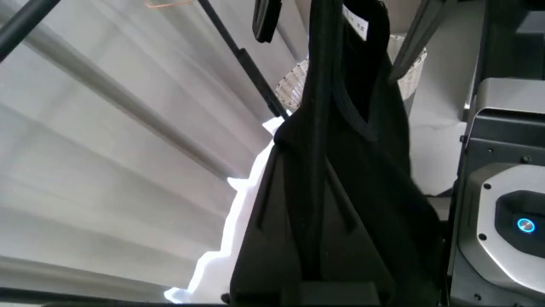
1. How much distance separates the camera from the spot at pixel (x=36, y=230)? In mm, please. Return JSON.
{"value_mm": 824}
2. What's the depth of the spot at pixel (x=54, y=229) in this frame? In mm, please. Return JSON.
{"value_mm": 863}
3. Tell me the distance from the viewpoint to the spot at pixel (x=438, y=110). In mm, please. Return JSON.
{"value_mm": 1229}
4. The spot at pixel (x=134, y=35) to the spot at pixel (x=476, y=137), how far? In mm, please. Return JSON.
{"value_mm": 994}
